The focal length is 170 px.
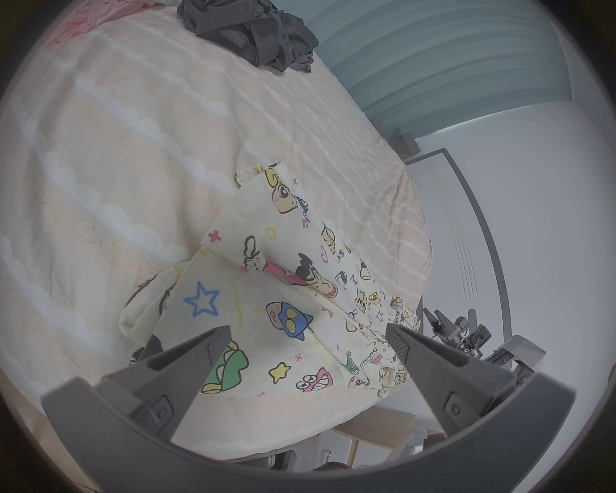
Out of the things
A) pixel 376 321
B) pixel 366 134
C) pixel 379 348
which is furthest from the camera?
pixel 366 134

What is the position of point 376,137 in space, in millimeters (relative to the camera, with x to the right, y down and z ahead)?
(419, -655, 843)

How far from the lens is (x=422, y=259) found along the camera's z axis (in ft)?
1.81

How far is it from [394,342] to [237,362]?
0.11 meters

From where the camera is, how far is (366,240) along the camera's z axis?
35.2cm

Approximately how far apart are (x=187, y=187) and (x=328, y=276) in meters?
0.16

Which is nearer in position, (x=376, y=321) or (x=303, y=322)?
(x=303, y=322)

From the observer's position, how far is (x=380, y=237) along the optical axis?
0.42 m

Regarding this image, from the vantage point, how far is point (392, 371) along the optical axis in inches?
11.38

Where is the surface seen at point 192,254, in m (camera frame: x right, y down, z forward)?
(-0.085, 0.006, 0.109)

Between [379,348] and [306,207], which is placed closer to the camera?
[306,207]

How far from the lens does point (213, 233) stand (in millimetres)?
102

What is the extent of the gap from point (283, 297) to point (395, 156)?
3.061 feet

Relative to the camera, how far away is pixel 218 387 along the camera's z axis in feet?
0.29

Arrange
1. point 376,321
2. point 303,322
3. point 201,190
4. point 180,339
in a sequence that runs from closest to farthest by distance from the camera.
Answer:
1. point 180,339
2. point 201,190
3. point 303,322
4. point 376,321

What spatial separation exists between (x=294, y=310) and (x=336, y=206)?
7.92 inches

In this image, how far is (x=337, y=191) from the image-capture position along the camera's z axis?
30.2cm

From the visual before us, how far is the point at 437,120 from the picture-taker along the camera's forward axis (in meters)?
1.00

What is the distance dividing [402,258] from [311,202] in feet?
1.41

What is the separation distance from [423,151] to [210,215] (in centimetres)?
163.2

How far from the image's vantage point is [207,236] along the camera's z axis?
103 mm

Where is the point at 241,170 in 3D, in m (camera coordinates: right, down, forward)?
(-0.067, -0.077, 0.153)

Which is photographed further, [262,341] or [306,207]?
[306,207]
